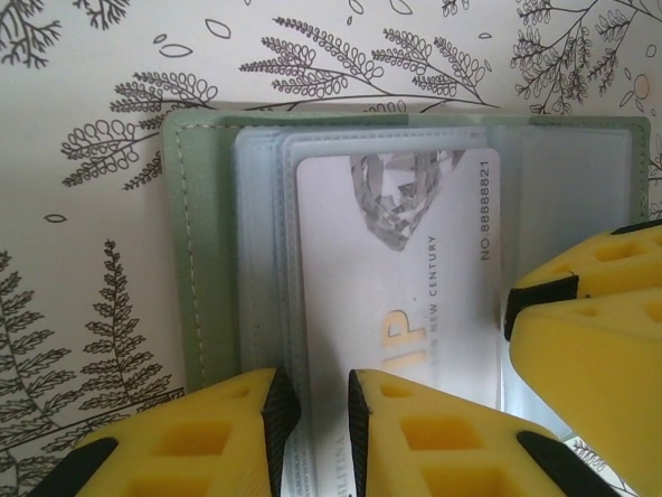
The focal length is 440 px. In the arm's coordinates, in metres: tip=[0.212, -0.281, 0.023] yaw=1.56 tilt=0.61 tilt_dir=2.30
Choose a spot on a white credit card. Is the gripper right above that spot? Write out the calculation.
White credit card: pixel (394, 284)
Going straight down, the gripper lands at: (314, 387)
Gap right in the picture ~ 0.020 m
Gap up in the picture ~ 0.020 m
Picture right, in the arm's axes = (cos(yaw), sin(yaw)) = (cos(1.56), sin(1.56)) = (0.011, 1.000)
Picture up, in the arm's axes = (-sin(yaw), cos(yaw)) = (-1.000, 0.011)
Move = gap right * picture right + gap up * picture up = 0.020 * (0.011, 1.000) + 0.020 * (-1.000, 0.011) = (-0.020, 0.020) m
Target = tip + move = (0.212, -0.281) + (-0.020, 0.020) = (0.192, -0.261) m
Length of the move = sqrt((-0.020)**2 + 0.020**2) = 0.028 m
Lined up (within 0.02 m)? 0.028 >= 0.02, so no
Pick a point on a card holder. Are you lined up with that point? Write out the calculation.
Card holder: pixel (199, 284)
Going straight down, the gripper lands at: (314, 387)
Gap right in the picture ~ -0.022 m
Gap up in the picture ~ 0.024 m
Picture right, in the arm's axes = (cos(yaw), sin(yaw)) = (cos(1.56), sin(1.56)) = (0.011, 1.000)
Picture up, in the arm's axes = (-sin(yaw), cos(yaw)) = (-1.000, 0.011)
Move = gap right * picture right + gap up * picture up = -0.022 * (0.011, 1.000) + 0.024 * (-1.000, 0.011) = (-0.024, -0.022) m
Target = tip + move = (0.212, -0.281) + (-0.024, -0.022) = (0.188, -0.303) m
Length of the move = sqrt((-0.024)**2 + (-0.022)**2) = 0.033 m
Lined up (within 0.02 m)? 0.033 >= 0.02, so no
